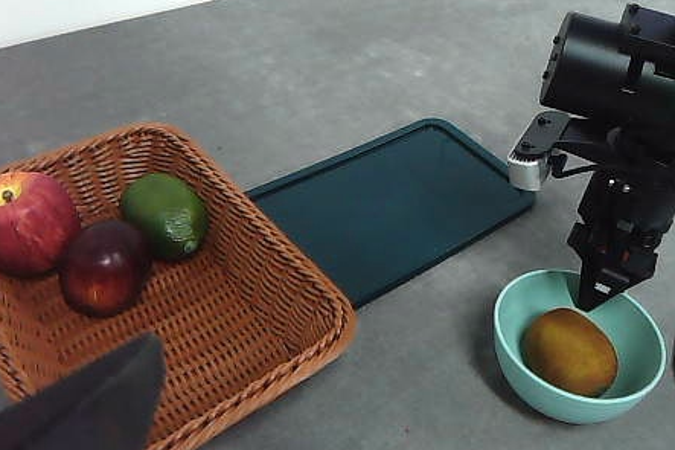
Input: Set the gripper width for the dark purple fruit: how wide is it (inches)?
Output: The dark purple fruit: about 2.2 inches.
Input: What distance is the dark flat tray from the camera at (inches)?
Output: Somewhere near 25.3 inches.
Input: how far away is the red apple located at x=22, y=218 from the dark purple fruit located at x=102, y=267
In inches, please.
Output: About 2.7 inches, straight-line.
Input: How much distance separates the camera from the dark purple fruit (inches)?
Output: About 18.8 inches.
